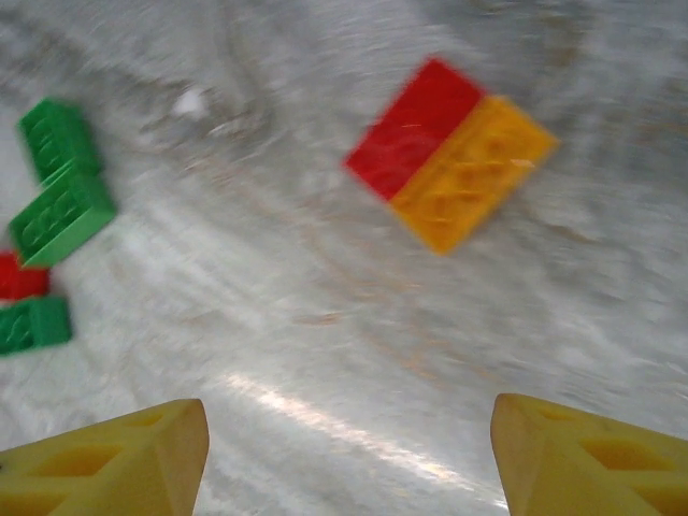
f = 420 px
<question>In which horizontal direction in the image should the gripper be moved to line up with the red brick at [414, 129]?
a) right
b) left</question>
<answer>a</answer>
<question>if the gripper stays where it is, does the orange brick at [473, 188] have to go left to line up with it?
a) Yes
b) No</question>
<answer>a</answer>
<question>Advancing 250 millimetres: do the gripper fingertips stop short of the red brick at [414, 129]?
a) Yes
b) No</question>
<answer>b</answer>
